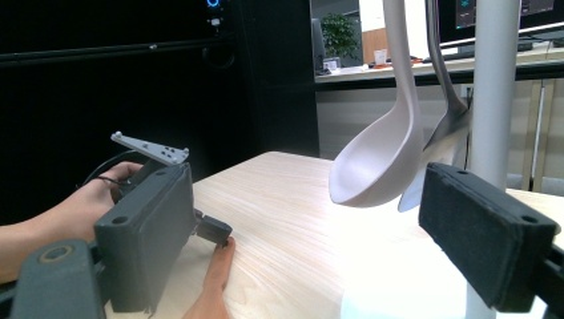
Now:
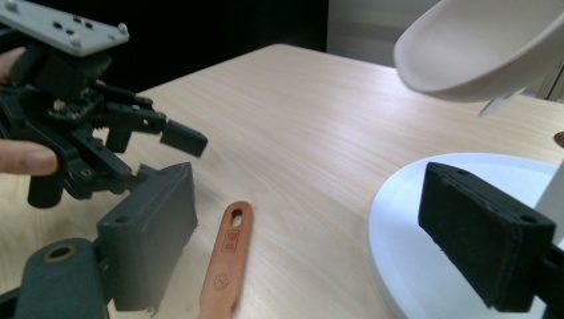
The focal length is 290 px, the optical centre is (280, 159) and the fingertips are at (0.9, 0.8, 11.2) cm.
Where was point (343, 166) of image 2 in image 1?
[323, 259]
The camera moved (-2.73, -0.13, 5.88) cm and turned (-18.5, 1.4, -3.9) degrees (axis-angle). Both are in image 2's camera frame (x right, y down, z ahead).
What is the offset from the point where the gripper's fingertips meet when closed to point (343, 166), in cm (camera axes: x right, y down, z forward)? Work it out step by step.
Same point in image 1: (323, 259)
Lens distortion: small
Corrected for the turn = (323, 259) rotated by (18.5, -1.4, 3.9) degrees = (310, 164)
Parallax in x = 310 - 343 = -33 px
Pixels from centre = 310 - 280 = 30 px
Depth = (focal length × move right - pixels from centre × move ahead) / parallax = (290 × (-2.73) - 30 × 5.88) / (-33) = (-791.7 - 176.4) / (-33) = -968.1 / (-33) = 29.3 cm
Right of the camera = (x - centre x) × depth / focal length = (343 - 280) × 29.3 / 290 = 6.4 cm
Down from the camera = (y - centre y) × depth / focal length = (166 - 159) × 29.3 / 290 = 0.7 cm
Offset = (right, down, depth) - fingertips = (6.4, 0.7, 29.3) - (0.9, 0.8, 11.2) = (5.5, -0.1, 18.1) cm
Would the fingertips close on that exact spot? no
